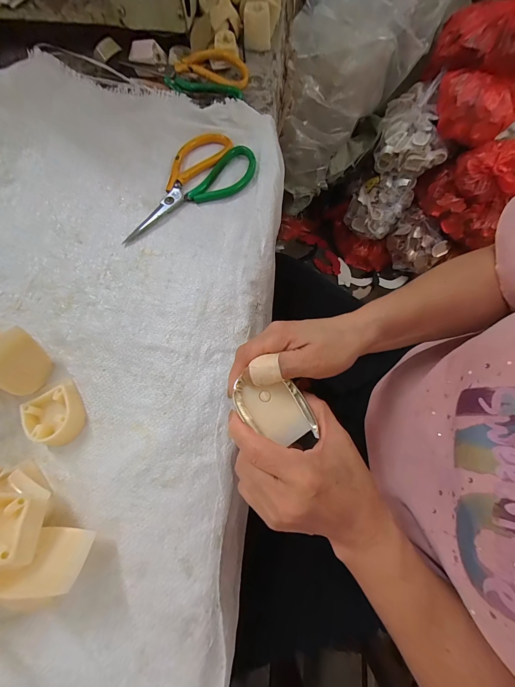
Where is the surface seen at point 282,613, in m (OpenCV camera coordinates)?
(0.037, 0.392, 0.416)

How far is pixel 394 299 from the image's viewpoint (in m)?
0.26

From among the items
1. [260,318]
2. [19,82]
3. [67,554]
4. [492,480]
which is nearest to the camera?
[492,480]

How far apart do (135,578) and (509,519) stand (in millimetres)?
283

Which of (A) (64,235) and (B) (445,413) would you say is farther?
(A) (64,235)

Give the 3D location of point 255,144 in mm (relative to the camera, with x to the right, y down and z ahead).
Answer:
(-3, -264, 382)

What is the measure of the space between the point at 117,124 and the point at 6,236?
21.1 centimetres

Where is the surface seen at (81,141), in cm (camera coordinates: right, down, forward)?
(-24.4, -27.9, 39.6)

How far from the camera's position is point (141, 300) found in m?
0.32

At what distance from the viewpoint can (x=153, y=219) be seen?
35.0cm

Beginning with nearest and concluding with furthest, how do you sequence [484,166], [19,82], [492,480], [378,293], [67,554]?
[492,480] → [67,554] → [19,82] → [484,166] → [378,293]

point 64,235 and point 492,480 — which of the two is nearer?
point 492,480

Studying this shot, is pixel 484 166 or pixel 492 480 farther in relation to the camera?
pixel 484 166

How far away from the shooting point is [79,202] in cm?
37.2

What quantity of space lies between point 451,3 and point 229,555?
136.6 centimetres

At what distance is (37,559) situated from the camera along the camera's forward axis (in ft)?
0.71

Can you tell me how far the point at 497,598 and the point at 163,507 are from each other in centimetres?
24.5

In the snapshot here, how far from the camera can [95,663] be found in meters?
0.23

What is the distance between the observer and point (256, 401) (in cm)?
22.2

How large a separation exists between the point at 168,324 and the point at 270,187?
0.22m

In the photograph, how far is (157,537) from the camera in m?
0.26

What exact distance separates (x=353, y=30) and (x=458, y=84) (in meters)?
0.32

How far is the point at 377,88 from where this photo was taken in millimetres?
798
